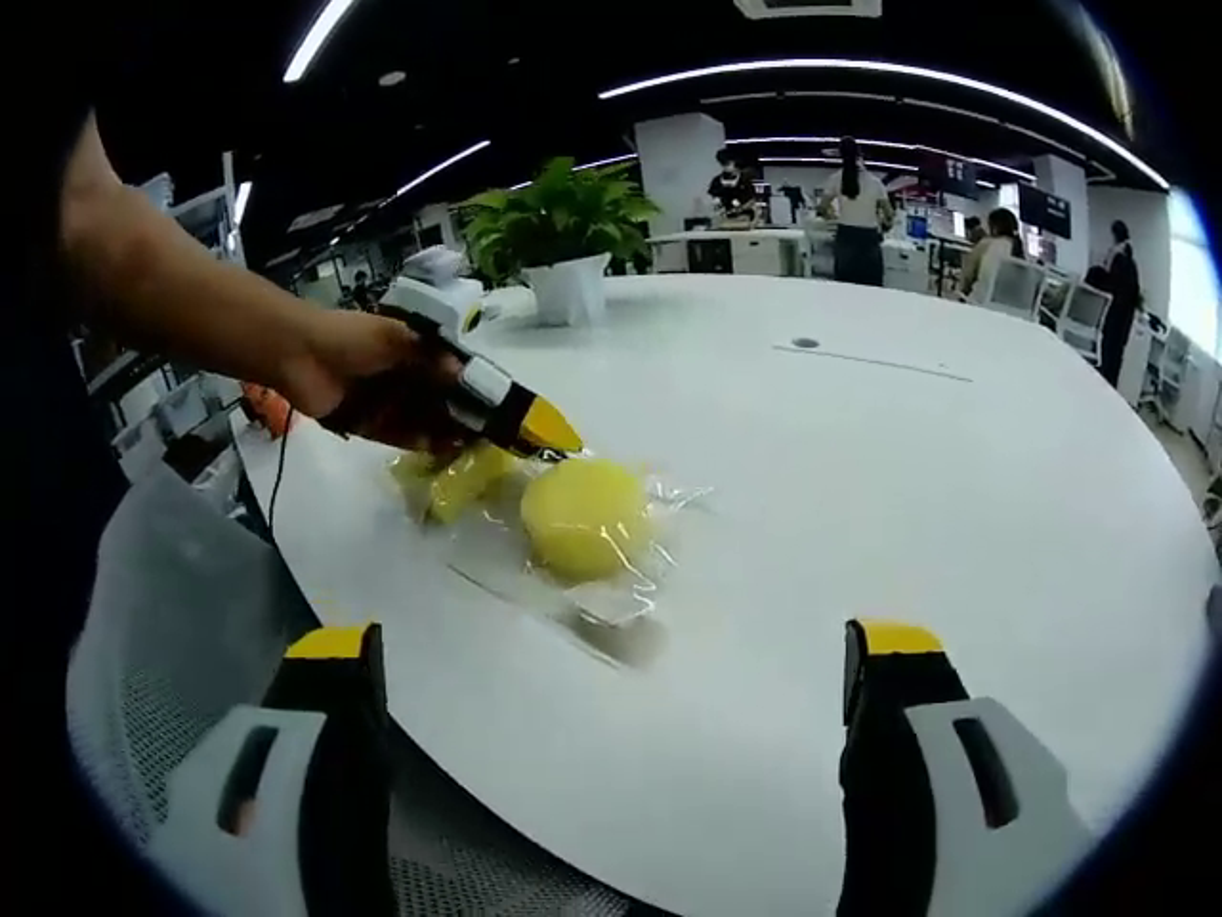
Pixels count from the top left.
white table visible ... 1
